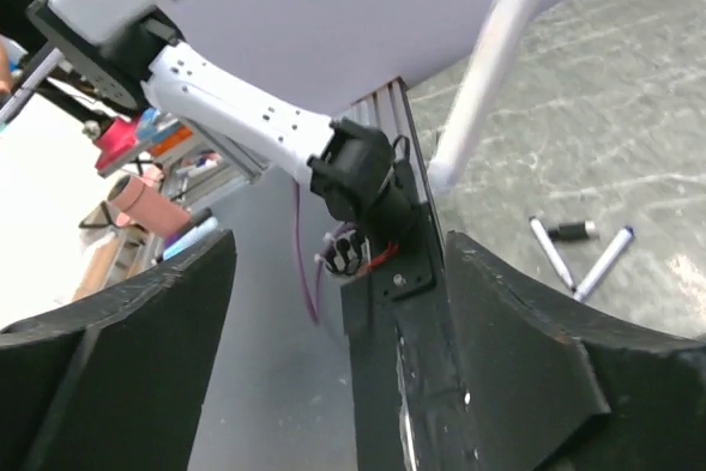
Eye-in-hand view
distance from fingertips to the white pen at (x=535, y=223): 13.9 inches
